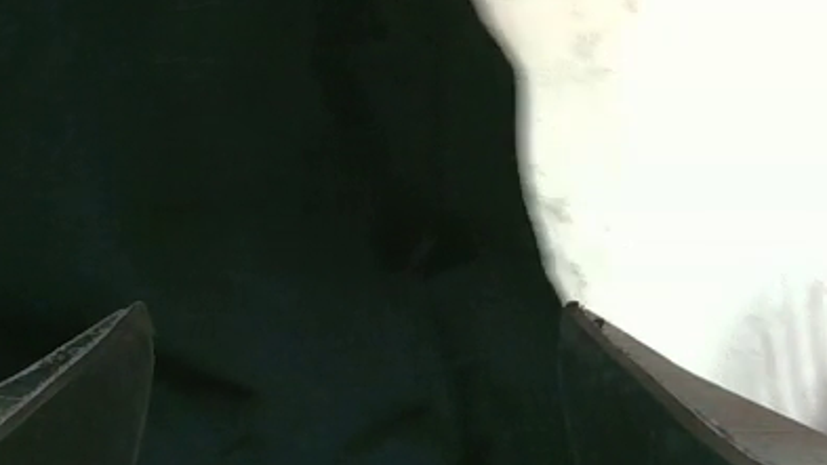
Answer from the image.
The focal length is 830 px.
How far do I shift left or right to line up with the black cloth at (123, 83)? Report lengths in inches. Digits only. Positive means right.
-2.1

How far forward, along the gripper's axis, is the black cloth at (123, 83) from the tips of the jaws? Report lengths in inches. Digits only.
2.7

